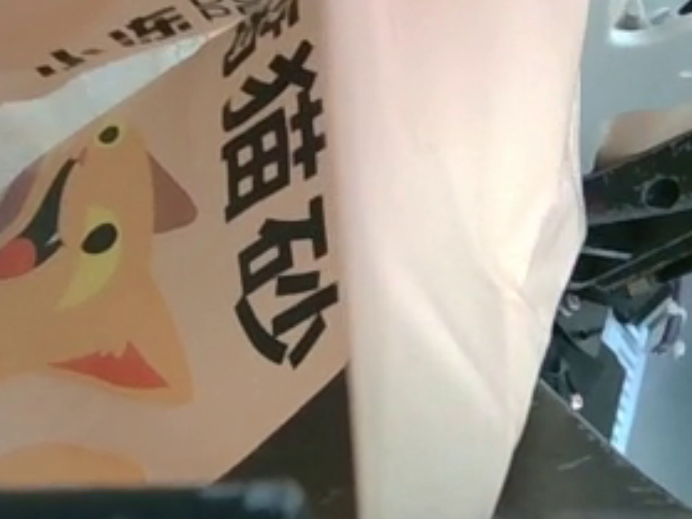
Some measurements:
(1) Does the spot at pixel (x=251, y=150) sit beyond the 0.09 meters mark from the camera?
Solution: yes
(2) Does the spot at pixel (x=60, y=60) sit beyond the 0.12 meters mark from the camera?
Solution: yes
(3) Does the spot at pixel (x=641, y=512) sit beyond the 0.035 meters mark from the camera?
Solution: yes
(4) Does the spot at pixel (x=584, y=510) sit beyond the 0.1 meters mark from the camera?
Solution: no
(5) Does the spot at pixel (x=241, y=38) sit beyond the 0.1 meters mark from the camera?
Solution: yes
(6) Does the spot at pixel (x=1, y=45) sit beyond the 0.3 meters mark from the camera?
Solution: no
